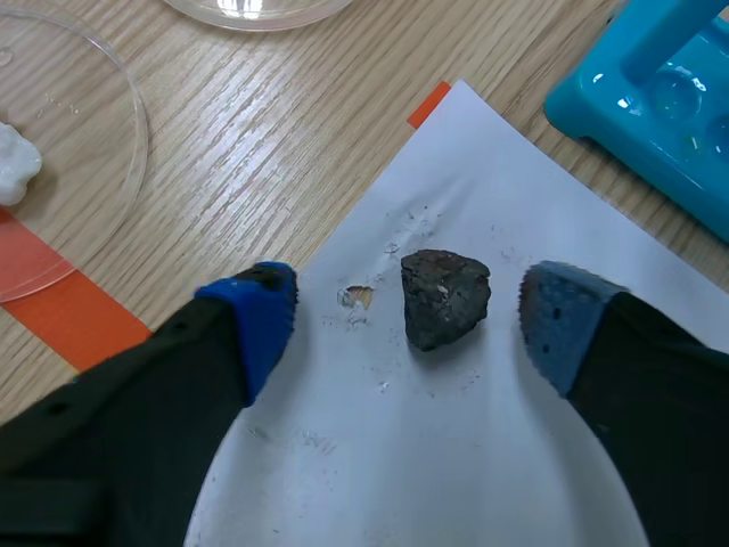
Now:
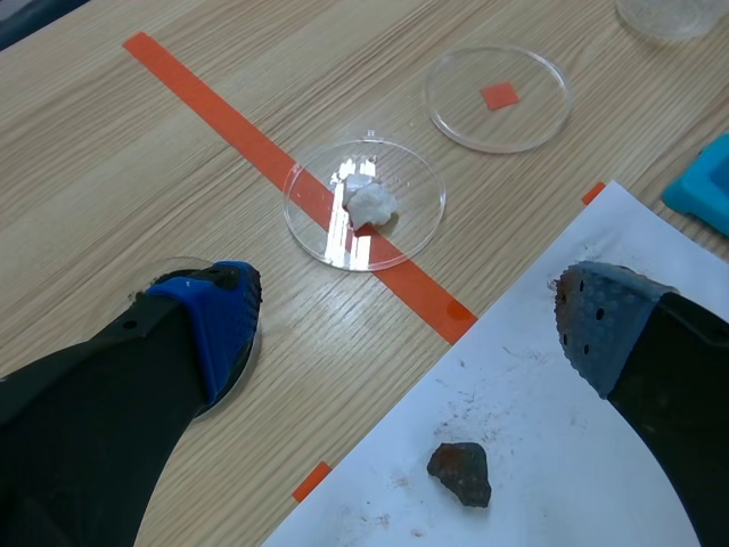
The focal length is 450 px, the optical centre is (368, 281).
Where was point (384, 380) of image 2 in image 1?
hidden
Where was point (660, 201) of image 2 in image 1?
[541, 115]
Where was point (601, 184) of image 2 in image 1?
[445, 85]
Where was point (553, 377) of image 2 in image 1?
[345, 477]
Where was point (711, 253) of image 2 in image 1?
[616, 209]
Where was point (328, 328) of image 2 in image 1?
out of view
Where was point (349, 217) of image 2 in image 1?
out of view
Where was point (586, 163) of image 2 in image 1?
[419, 47]
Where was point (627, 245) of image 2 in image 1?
[483, 205]
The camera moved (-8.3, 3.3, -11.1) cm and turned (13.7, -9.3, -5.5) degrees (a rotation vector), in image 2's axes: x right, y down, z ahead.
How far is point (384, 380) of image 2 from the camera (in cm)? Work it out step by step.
In image 1: hidden, so can't triangulate
Estimated depth ≈ 21.8 cm
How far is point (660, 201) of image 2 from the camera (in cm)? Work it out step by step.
In image 1: (541, 115)
Lens distortion: small
Corrected for the turn = (541, 115) rotated by (-13.7, 9.3, 5.5) degrees = (630, 242)
Parallax in y = 242 - 201 = 41 px
Pixels from centre = 242 - 281 = -39 px
Depth = (focal length · move down - pixels from centre · move ahead) / parallax = (450 · 3.3 - (-39) · (-11.1)) / 41 = (1485 - 432.9) / 41 = 1052.1 / 41 = 25.7 cm
